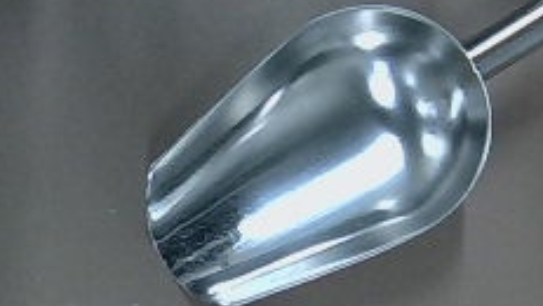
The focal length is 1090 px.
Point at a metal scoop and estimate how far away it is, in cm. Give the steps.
Location: (351, 140)
Edges: (343, 9), (478, 173)
Size in pixels = √((478 - 343)² + (173 - 9)²) = 212 px
Physical size ≈ 8.7 cm
Distance = focal length · physical size / size in pixels = 1090 · 8.7 / 212 = 44.7 cm
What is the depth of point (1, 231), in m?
0.471
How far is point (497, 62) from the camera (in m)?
0.444
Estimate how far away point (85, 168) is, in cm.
47.5
